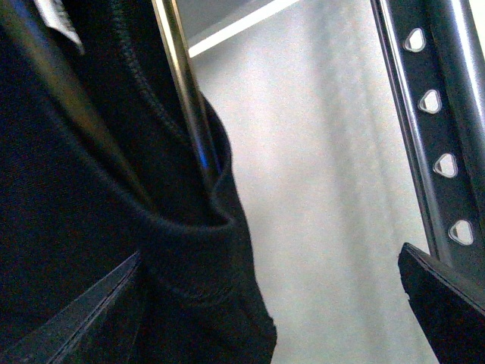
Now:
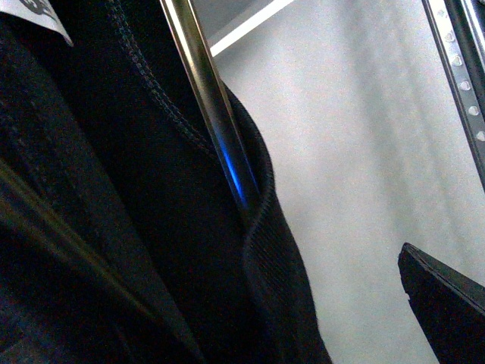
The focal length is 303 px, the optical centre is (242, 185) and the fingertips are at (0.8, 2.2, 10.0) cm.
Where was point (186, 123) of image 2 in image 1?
[167, 118]
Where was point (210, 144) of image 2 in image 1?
[186, 135]
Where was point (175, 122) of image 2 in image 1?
[158, 116]
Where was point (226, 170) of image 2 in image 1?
[196, 152]
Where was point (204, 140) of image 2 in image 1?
[181, 132]
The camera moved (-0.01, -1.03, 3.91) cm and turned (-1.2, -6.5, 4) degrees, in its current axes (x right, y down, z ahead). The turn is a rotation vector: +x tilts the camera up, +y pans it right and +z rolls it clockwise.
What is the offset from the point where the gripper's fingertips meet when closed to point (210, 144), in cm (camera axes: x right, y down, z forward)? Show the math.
In image 1: (186, 135)
Lens distortion: small
Corrected for the turn = (186, 135) rotated by (1.2, 6.5, -4) degrees = (217, 132)
Disparity in y = 132 − 144 = -12 px
Pixels from centre = 132 − 185 = -53 px
Depth = (focal length × move down − pixels from centre × move ahead) / disparity = (303 × (-1.03) − (-53) × 3.91) / (-12) = (-312.09 − (-207.23)) / (-12) = -104.86 / (-12) = 8.7 cm
Right of the camera = (x − centre x) × depth / focal length = (210 − 242) × 8.7 / 303 = -0.9 cm
Down from the camera = (y − centre y) × depth / focal length = (144 − 185) × 8.7 / 303 = -1.2 cm
Offset = (right, down, depth) − fingertips = (-0.9, -1.2, 8.7) − (0.8, 2.2, 10.0) = (-1.7, -3.4, -1.3) cm
Between the fingers? no
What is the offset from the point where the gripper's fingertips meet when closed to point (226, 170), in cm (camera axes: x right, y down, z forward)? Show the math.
In image 1: (196, 152)
Lens distortion: small
Corrected for the turn = (196, 152) rotated by (1.2, 6.5, -4) degrees = (228, 148)
Disparity in y = 148 − 170 = -22 px
Pixels from centre = 148 − 185 = -37 px
Depth = (focal length × move down − pixels from centre × move ahead) / disparity = (303 × (-1.03) − (-37) × 3.91) / (-22) = (-312.09 − (-144.67)) / (-22) = -167.42 / (-22) = 7.6 cm
Right of the camera = (x − centre x) × depth / focal length = (226 − 242) × 7.6 / 303 = -0.4 cm
Down from the camera = (y − centre y) × depth / focal length = (170 − 185) × 7.6 / 303 = -0.4 cm
Offset = (right, down, depth) − fingertips = (-0.4, -0.4, 7.6) − (0.8, 2.2, 10.0) = (-1.2, -2.6, -2.4) cm
Between the fingers? no
